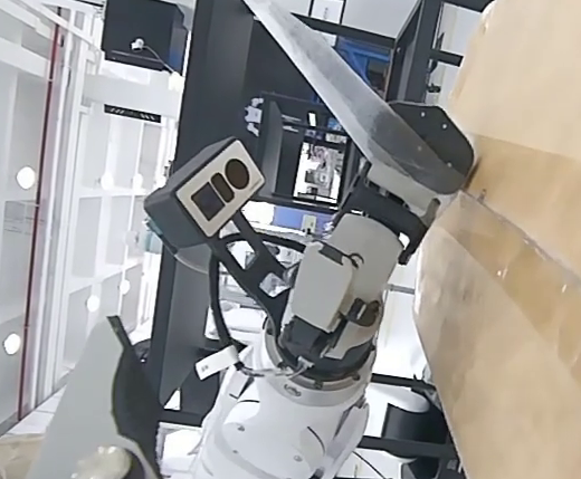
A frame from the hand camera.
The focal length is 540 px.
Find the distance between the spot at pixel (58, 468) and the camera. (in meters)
0.090 meters.
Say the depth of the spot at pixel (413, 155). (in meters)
0.283 meters.
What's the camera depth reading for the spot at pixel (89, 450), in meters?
0.091 meters.
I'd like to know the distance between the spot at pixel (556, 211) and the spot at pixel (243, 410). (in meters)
0.279 meters.
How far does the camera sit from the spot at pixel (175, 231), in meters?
0.310 meters.
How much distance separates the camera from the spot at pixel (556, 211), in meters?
0.155 meters.
